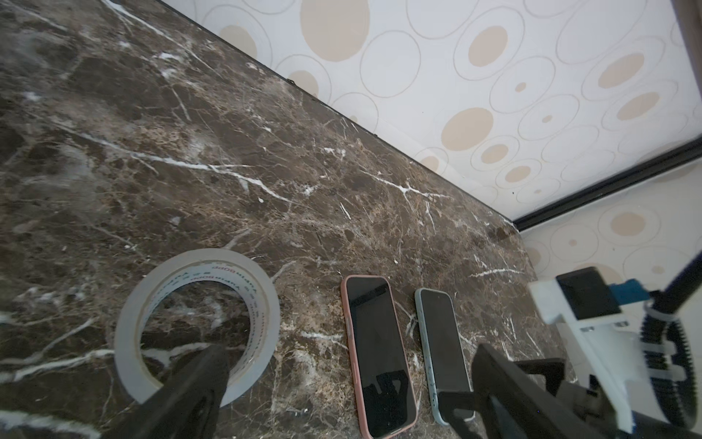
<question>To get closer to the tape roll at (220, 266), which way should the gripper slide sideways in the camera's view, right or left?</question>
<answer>left</answer>
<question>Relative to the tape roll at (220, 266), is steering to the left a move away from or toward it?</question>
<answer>toward</answer>
